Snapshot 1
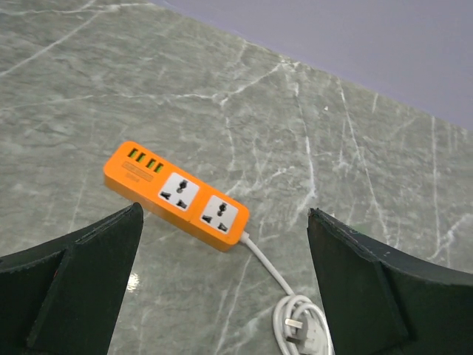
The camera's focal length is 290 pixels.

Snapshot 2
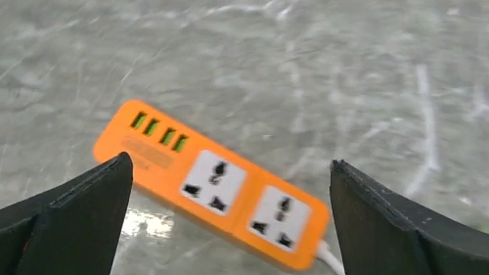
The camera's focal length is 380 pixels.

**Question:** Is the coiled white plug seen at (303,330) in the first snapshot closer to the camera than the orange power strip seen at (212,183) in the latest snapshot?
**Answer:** No.

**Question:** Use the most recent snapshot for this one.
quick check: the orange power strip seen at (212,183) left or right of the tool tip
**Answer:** Left.

